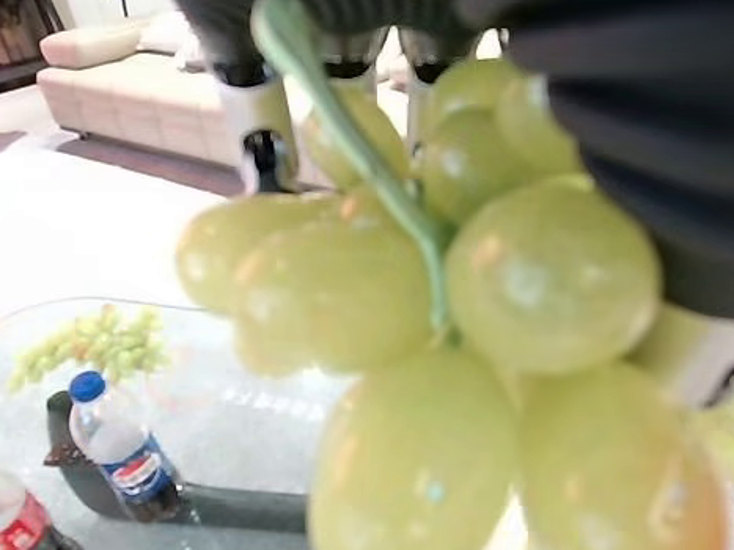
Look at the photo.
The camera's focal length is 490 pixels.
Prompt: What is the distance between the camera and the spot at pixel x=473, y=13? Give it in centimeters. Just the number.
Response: 6.4

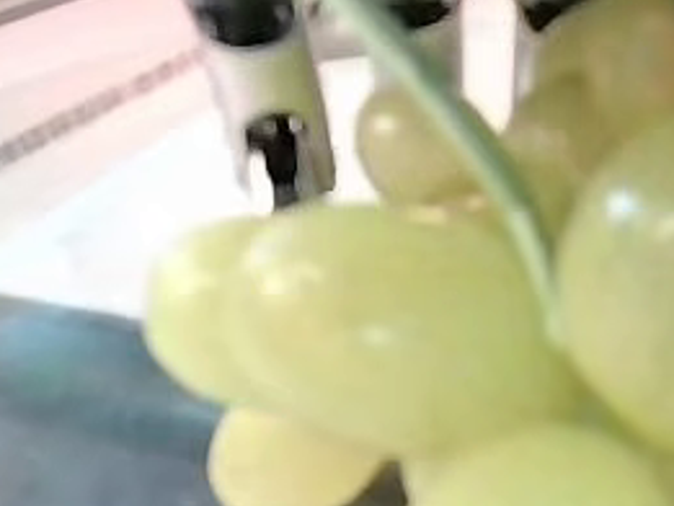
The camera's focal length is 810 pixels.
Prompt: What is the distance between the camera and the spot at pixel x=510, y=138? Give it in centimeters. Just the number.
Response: 10.9

